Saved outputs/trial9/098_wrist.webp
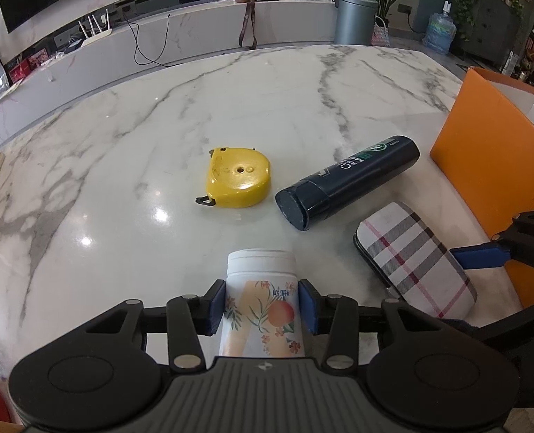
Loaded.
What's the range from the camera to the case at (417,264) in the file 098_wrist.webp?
150 mm

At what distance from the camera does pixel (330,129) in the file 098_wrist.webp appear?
253 mm

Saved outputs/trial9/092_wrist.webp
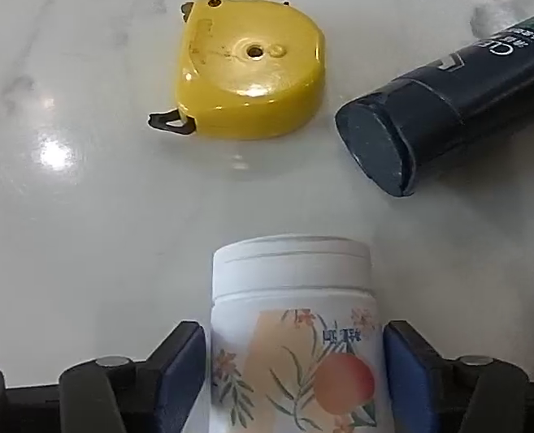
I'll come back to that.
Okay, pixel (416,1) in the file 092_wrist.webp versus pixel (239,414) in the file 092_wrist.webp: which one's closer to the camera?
pixel (239,414) in the file 092_wrist.webp

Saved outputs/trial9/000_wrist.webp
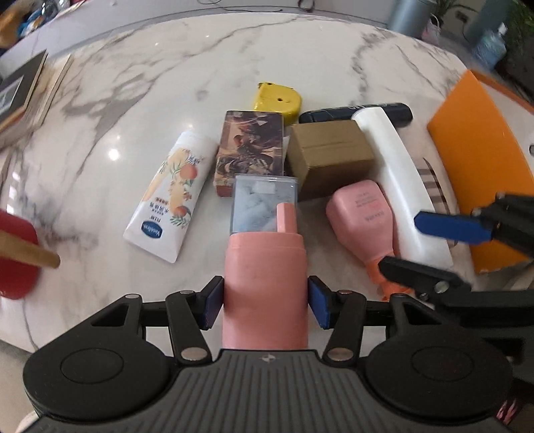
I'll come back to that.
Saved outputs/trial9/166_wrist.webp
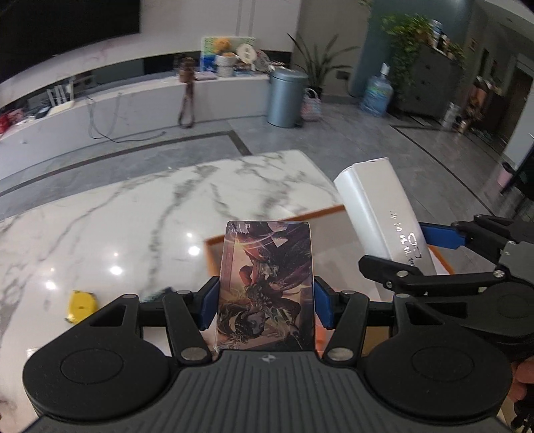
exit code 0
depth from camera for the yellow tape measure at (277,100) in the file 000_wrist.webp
236 mm

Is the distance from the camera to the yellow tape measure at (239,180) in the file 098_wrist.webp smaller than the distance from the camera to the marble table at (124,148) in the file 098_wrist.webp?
yes

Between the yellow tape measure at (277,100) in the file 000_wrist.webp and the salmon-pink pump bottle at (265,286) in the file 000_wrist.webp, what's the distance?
195 mm

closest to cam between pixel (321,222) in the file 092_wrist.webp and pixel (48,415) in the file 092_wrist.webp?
pixel (48,415) in the file 092_wrist.webp

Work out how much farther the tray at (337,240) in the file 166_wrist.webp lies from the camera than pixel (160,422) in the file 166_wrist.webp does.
349 mm

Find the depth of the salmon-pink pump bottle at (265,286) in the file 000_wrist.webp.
124 mm

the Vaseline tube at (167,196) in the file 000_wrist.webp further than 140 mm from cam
yes

